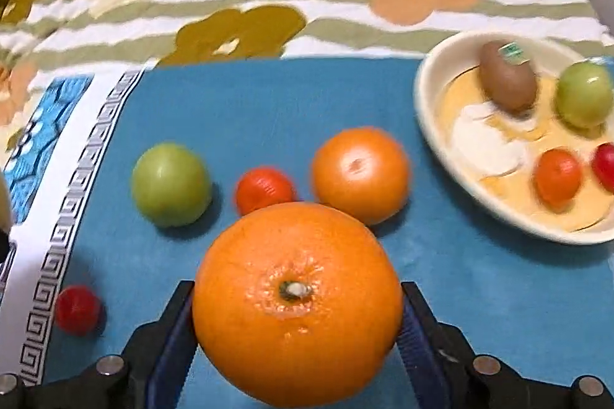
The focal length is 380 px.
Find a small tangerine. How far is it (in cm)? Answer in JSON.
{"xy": [264, 189], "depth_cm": 21.6}
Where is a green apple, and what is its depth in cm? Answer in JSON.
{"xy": [170, 184], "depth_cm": 21.2}
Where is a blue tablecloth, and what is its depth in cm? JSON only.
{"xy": [510, 298], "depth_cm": 19.6}
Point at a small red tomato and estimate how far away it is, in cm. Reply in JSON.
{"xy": [79, 308], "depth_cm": 19.6}
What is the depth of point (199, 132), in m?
0.29
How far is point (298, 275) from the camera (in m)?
0.09
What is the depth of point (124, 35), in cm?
72.6
